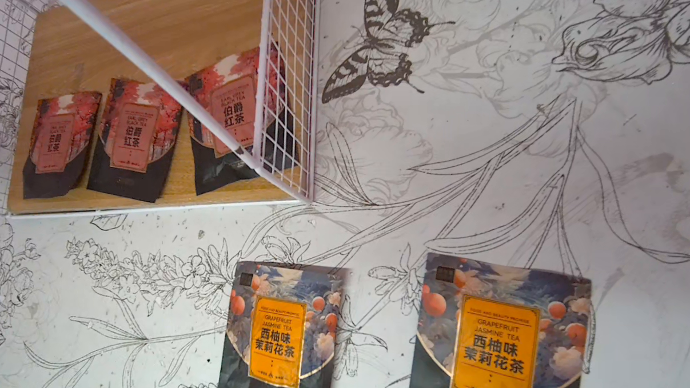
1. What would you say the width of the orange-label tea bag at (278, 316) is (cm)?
3.5
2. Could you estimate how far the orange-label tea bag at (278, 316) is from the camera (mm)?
252
